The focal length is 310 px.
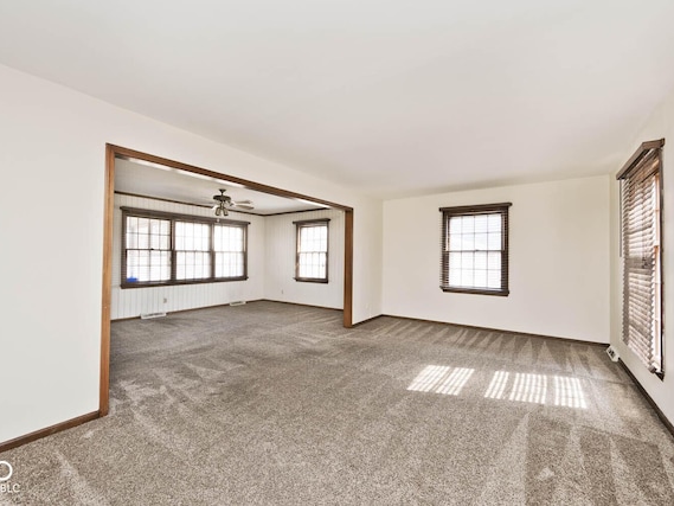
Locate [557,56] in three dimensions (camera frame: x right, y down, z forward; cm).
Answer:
(139, -125, 205)

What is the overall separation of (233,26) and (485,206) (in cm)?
522

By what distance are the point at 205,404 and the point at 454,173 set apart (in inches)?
173

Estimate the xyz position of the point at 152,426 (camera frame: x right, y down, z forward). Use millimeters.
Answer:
(-1461, 1362, 2403)

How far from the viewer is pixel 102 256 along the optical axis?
2.60m

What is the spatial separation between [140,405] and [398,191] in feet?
16.7

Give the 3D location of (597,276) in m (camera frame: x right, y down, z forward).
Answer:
(4.01, 0.37, 5.00)

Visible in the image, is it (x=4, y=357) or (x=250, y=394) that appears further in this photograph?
(x=250, y=394)

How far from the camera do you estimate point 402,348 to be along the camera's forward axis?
4.66 meters

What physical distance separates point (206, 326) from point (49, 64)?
4.63 m

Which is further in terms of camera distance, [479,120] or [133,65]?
[479,120]

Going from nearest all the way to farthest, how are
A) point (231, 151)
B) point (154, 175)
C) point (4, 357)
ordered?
point (4, 357), point (231, 151), point (154, 175)

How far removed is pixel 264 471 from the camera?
6.38ft

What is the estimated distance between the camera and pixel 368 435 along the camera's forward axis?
93.2 inches

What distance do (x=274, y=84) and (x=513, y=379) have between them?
3.80 m

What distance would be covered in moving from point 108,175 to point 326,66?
2038 mm

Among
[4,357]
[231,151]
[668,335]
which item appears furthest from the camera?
[231,151]

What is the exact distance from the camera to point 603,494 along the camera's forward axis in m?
1.84

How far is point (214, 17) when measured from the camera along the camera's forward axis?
1.68m

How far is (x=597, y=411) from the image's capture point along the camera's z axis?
2.82 m

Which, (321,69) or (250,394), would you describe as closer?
(321,69)

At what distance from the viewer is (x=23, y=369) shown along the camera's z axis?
2.16 m

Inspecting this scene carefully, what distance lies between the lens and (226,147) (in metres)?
3.61
